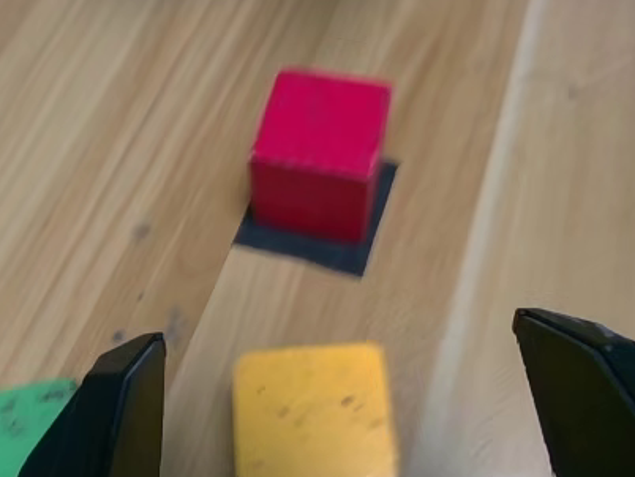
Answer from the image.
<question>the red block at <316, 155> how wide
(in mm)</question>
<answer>approx. 39 millimeters</answer>
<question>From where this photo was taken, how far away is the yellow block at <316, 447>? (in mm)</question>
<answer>approx. 163 millimeters</answer>
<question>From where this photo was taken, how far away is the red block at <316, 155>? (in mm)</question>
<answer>approx. 192 millimeters</answer>
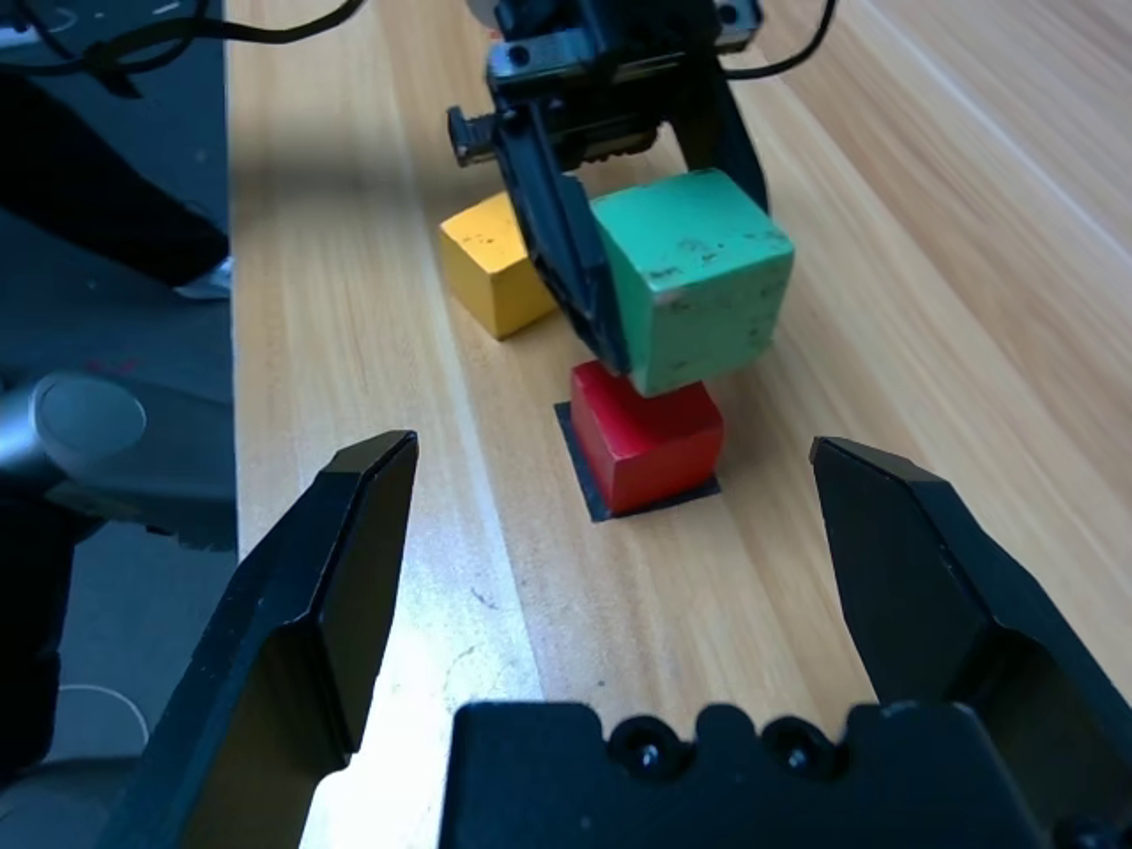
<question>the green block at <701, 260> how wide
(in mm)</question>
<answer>approx. 47 millimeters</answer>
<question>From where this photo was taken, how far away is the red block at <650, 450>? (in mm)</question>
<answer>approx. 225 millimeters</answer>
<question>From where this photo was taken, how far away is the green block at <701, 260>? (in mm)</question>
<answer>approx. 180 millimeters</answer>
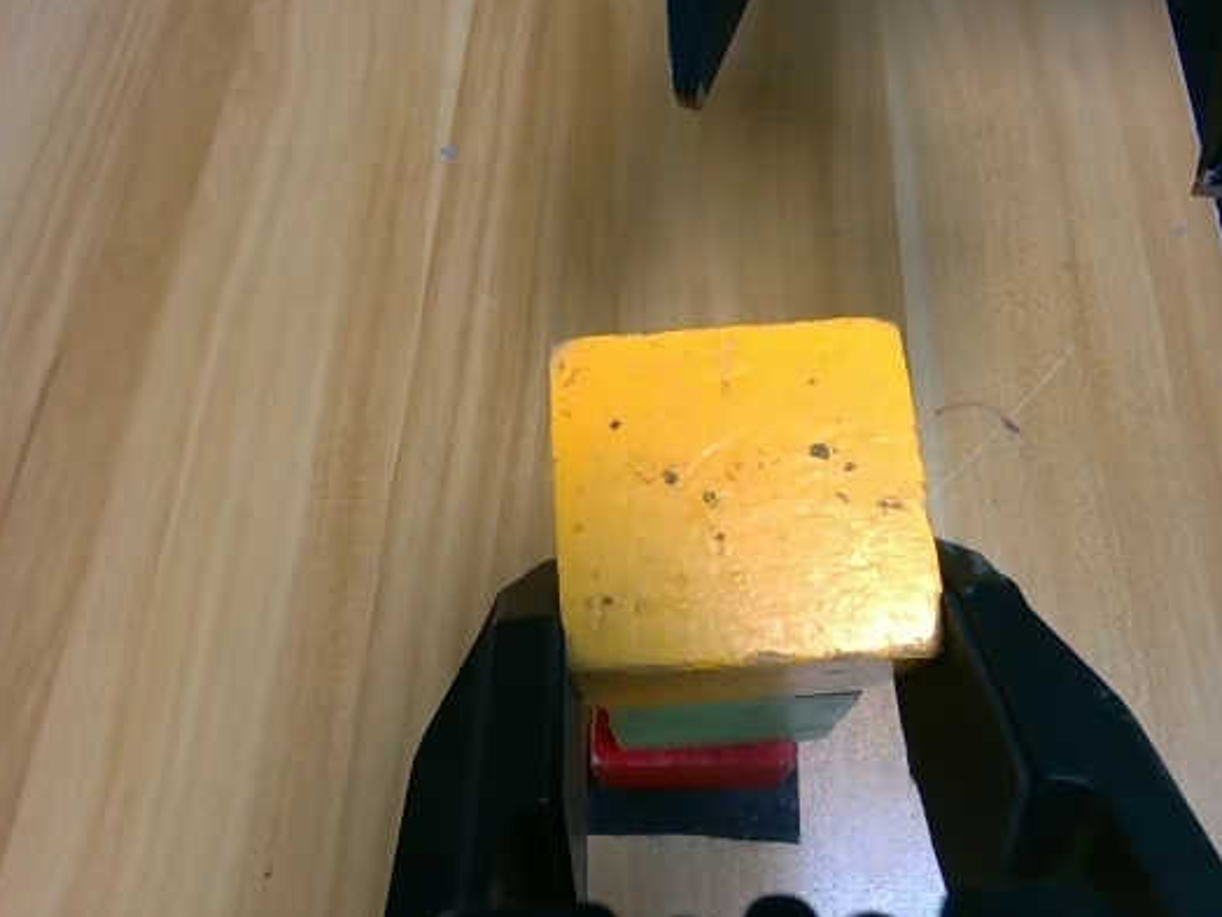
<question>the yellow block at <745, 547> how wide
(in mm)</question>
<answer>approx. 43 millimeters</answer>
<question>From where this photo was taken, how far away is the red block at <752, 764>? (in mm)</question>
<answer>approx. 178 millimeters</answer>
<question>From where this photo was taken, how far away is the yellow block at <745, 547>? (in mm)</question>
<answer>approx. 108 millimeters</answer>
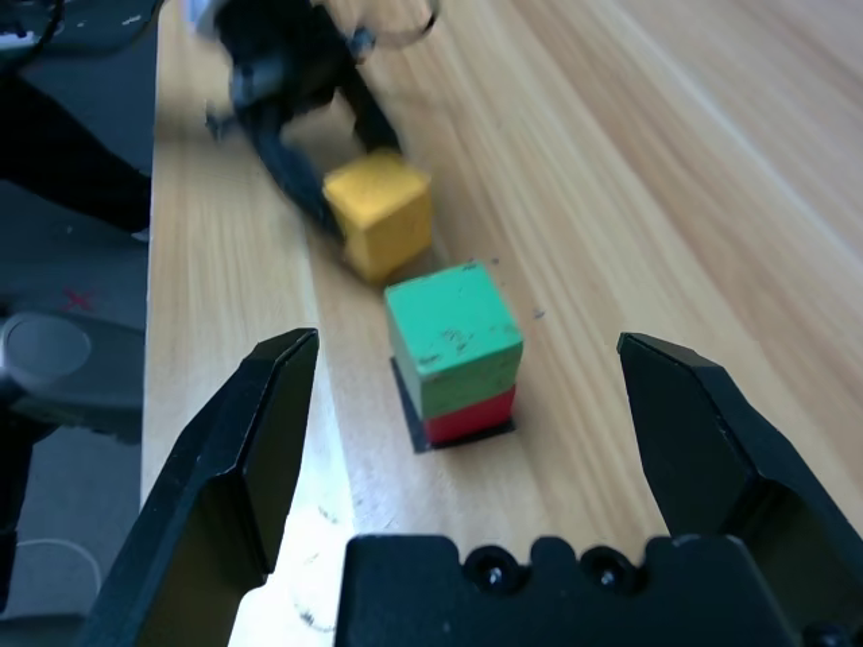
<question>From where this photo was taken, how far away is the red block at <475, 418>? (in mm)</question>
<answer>approx. 237 millimeters</answer>
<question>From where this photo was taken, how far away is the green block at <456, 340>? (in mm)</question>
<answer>approx. 201 millimeters</answer>
